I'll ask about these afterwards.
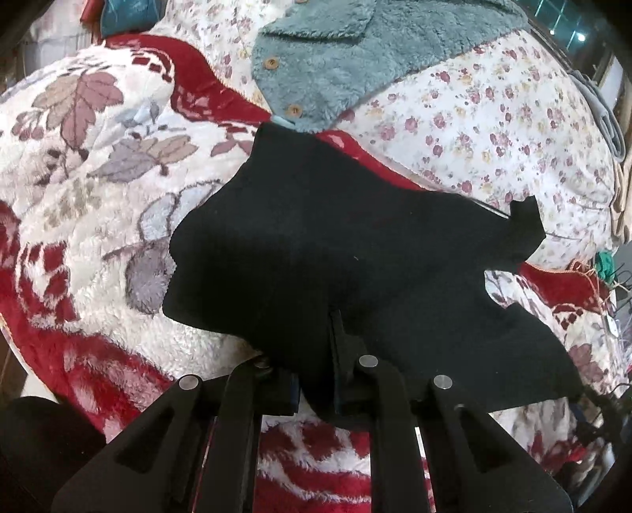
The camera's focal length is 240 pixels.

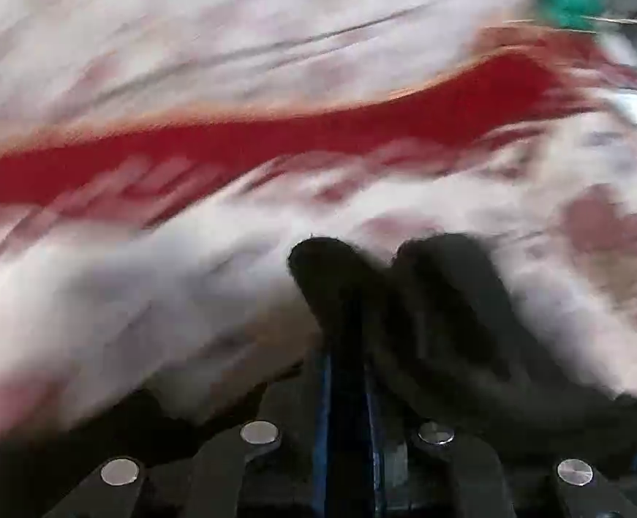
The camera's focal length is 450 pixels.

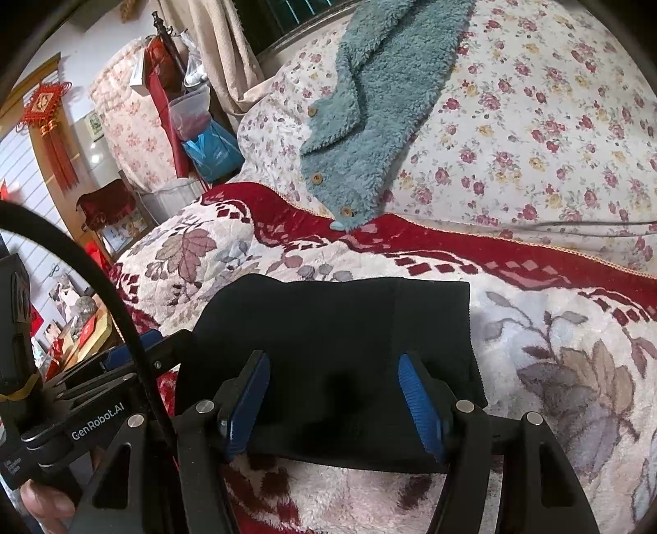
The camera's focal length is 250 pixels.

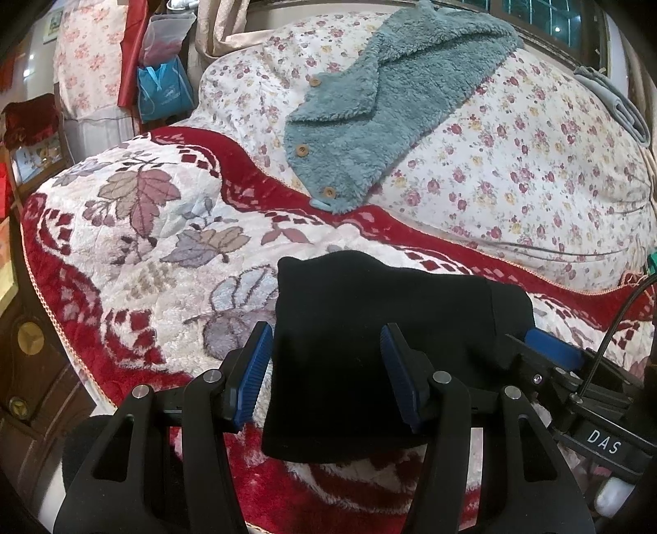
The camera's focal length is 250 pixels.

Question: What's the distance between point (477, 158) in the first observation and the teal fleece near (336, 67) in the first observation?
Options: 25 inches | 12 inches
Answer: 12 inches

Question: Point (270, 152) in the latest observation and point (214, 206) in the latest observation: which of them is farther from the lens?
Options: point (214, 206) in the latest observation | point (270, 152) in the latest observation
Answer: point (270, 152) in the latest observation

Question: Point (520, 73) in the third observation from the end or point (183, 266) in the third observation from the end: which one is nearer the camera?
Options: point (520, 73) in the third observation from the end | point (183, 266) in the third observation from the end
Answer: point (183, 266) in the third observation from the end

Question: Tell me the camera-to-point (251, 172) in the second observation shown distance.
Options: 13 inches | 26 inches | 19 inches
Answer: 13 inches

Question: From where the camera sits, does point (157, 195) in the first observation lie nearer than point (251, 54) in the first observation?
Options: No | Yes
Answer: Yes

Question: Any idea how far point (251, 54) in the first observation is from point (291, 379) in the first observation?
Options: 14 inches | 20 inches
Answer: 20 inches

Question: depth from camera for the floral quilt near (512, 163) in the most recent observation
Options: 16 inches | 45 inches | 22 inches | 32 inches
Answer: 16 inches

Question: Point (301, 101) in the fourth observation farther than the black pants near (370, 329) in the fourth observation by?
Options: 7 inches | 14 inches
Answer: 14 inches

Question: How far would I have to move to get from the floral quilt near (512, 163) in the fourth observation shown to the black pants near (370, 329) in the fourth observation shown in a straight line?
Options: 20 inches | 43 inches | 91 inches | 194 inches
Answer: 20 inches

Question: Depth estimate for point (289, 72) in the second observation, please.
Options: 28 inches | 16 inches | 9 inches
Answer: 16 inches

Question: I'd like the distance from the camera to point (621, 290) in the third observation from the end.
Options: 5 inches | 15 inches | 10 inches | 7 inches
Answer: 15 inches

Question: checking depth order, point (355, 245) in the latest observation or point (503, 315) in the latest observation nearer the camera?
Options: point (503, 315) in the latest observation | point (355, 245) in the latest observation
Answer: point (503, 315) in the latest observation

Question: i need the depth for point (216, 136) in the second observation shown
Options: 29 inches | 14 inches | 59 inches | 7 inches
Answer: 14 inches

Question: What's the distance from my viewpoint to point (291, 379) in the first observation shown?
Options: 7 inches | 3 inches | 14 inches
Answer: 3 inches

